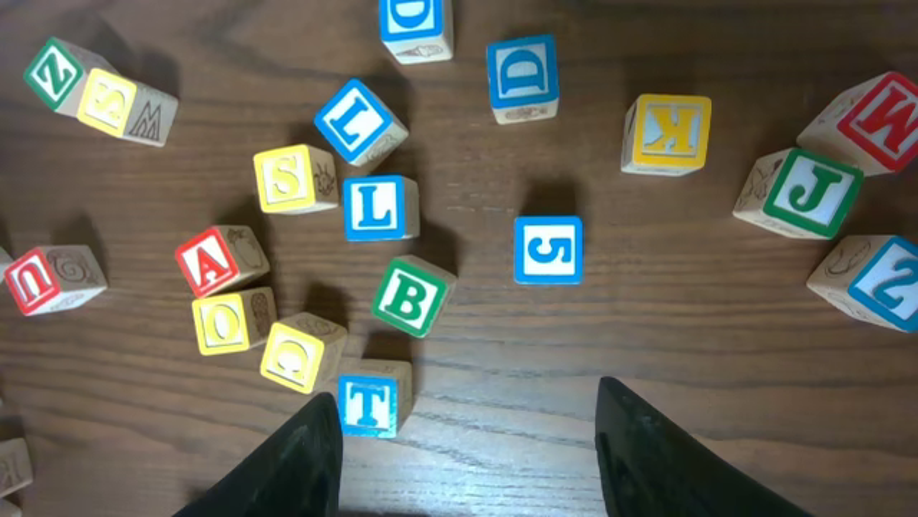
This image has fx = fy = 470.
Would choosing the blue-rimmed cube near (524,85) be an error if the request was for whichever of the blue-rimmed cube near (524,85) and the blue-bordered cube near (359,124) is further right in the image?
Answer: no
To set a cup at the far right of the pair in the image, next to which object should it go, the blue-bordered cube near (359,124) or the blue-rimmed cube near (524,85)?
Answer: the blue-rimmed cube
